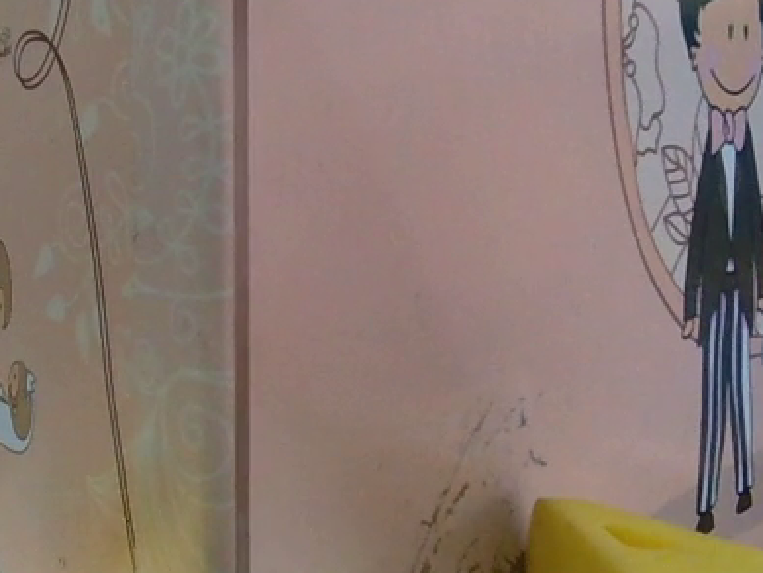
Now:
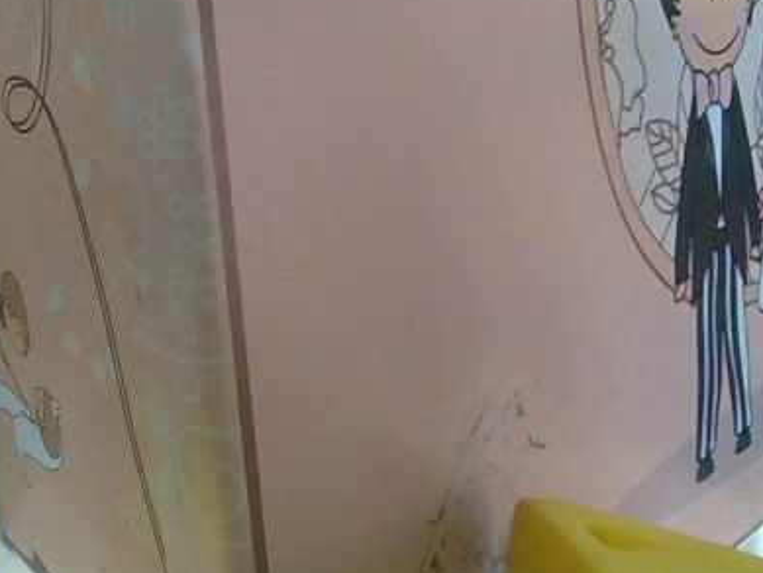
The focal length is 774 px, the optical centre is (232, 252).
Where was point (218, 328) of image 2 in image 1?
moved
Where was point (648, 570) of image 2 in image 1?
on the gripper
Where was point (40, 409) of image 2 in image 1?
moved
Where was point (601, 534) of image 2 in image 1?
on the gripper
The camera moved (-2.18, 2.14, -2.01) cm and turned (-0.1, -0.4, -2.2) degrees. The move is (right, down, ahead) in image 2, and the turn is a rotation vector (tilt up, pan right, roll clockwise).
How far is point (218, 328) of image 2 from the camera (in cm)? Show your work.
Same point in image 1: it moved, so can't triangulate
Depth by eye ≈ 6.6 cm
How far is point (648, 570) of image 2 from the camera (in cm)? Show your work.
Same point in image 1: it moves with the camera, so can't triangulate
Depth by eye ≈ 7.1 cm
